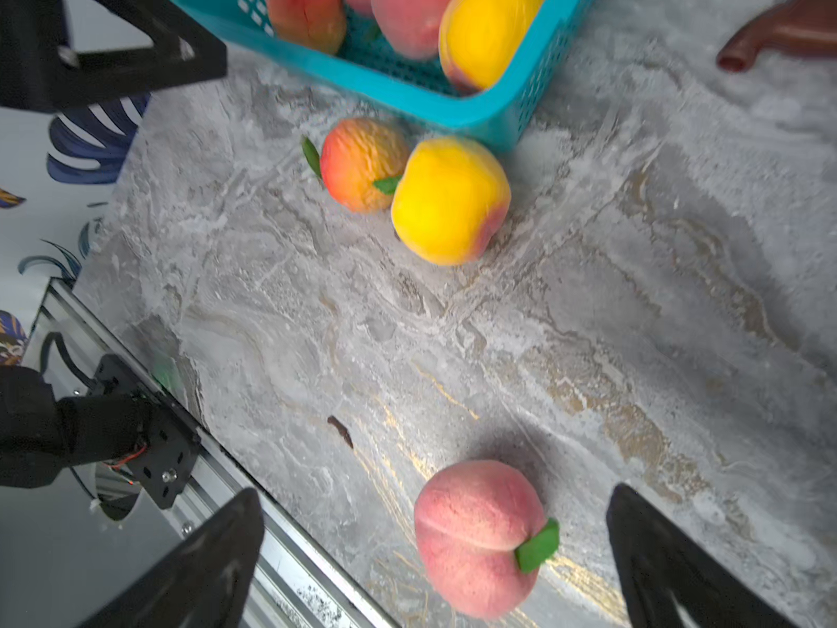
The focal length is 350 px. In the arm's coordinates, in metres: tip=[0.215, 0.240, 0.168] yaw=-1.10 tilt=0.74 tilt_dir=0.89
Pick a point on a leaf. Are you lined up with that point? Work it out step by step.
Leaf: pixel (536, 550)
Going straight down, the gripper lands at: (522, 434)
Gap right in the image ≈ 0.014 m
Gap up in the image ≈ -0.041 m
Image right, in the arm's axes = (cos(yaw), sin(yaw)) = (cos(-1.10), sin(-1.10)) = (0.454, -0.891)
Image up, in the arm's axes = (-sin(yaw), cos(yaw)) = (0.891, 0.454)
Move = gap right × image right + gap up × image up = 0.014 × (0.454, -0.891) + (-0.041) × (0.891, 0.454) = (-0.030, -0.031) m
Target = tip + move = (0.215, 0.240) + (-0.030, -0.031) = (0.185, 0.209) m
Distance to move = √((-0.030)² + (-0.031)²) = 0.043 m
Lined up (within 0.02 m)? 0.043 ≥ 0.02, so no
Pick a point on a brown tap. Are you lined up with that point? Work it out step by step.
Brown tap: pixel (805, 27)
Going straight down, the gripper lands at: (522, 434)
Gap right in the image ≈ 0.170 m
Gap up in the image ≈ 0.217 m
Image right, in the arm's axes = (cos(yaw), sin(yaw)) = (cos(-1.10), sin(-1.10)) = (0.454, -0.891)
Image up, in the arm's axes = (-sin(yaw), cos(yaw)) = (0.891, 0.454)
Move = gap right × image right + gap up × image up = 0.170 × (0.454, -0.891) + 0.217 × (0.891, 0.454) = (0.271, -0.053) m
Target = tip + move = (0.215, 0.240) + (0.271, -0.053) = (0.486, 0.187) m
Distance to move = √(0.271² + (-0.053)²) = 0.276 m
Lined up (within 0.02 m)? 0.276 ≥ 0.02, so no
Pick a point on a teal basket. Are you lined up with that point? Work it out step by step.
Teal basket: pixel (407, 86)
Going straight down, the gripper lands at: (522, 434)
Gap right in the image ≈ -0.039 m
Gap up in the image ≈ 0.178 m
Image right, in the arm's axes = (cos(yaw), sin(yaw)) = (cos(-1.10), sin(-1.10)) = (0.454, -0.891)
Image up, in the arm's axes = (-sin(yaw), cos(yaw)) = (0.891, 0.454)
Move = gap right × image right + gap up × image up = -0.039 × (0.454, -0.891) + 0.178 × (0.891, 0.454) = (0.141, 0.116) m
Target = tip + move = (0.215, 0.240) + (0.141, 0.116) = (0.356, 0.356) m
Distance to move = √(0.141² + 0.116²) = 0.183 m
Lined up (within 0.02 m)? 0.183 ≥ 0.02, so no
